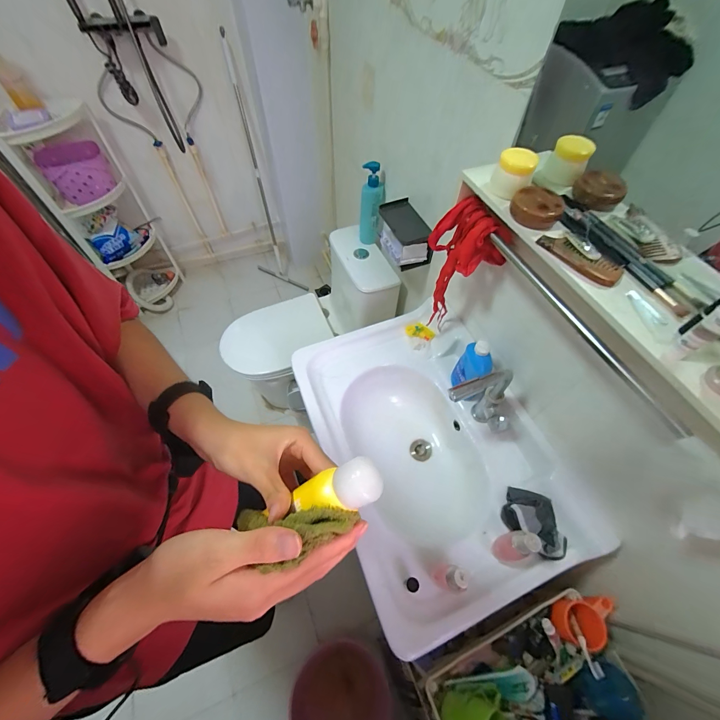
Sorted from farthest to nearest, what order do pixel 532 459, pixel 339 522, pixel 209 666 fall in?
1. pixel 209 666
2. pixel 532 459
3. pixel 339 522

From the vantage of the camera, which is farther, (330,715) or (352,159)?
(352,159)

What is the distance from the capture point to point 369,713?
105.3 centimetres

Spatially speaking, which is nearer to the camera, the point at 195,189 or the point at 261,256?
the point at 195,189

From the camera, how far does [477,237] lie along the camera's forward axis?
0.603 meters

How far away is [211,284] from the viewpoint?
2.240 meters

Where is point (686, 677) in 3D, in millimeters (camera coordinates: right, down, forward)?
(592, 575, 576)

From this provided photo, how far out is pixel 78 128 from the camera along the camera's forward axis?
1.455m

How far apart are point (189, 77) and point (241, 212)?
73.5 cm

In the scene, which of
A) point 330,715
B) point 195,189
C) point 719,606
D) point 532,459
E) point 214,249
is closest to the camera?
point 719,606

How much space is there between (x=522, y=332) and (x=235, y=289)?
1995mm

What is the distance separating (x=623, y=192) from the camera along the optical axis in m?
0.512

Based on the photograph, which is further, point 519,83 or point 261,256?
point 261,256

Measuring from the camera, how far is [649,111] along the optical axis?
1.872 metres

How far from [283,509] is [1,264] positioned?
10.45 inches

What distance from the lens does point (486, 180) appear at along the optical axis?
56.2 centimetres

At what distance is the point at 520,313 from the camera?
712mm

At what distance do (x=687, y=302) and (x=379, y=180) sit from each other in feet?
3.055

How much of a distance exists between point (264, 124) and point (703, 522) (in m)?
2.146

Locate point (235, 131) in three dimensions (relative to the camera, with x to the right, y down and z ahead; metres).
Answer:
(-0.693, -1.266, 1.802)

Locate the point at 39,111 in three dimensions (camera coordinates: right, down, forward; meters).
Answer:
(-1.311, -1.019, 1.335)

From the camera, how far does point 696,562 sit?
497 millimetres

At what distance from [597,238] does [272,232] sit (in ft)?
6.893
